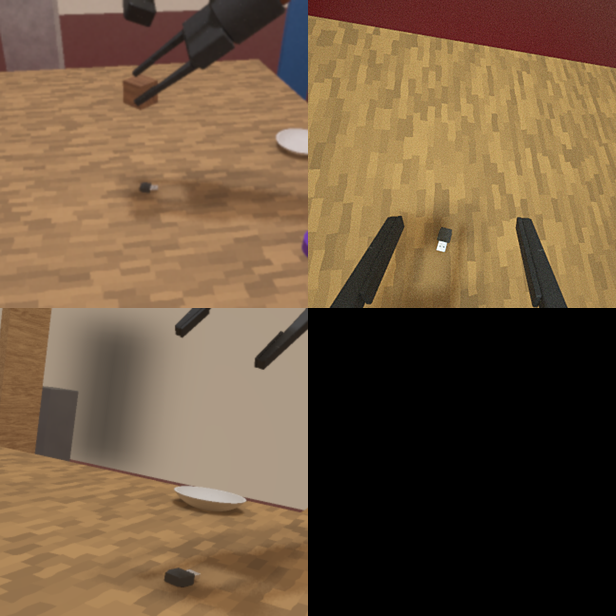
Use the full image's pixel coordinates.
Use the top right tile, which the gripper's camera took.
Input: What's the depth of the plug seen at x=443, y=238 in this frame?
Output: 0.268 m.
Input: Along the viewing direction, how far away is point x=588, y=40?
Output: 1.725 m.
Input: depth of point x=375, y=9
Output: 1.360 m.
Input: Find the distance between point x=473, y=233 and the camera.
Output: 0.286 m.
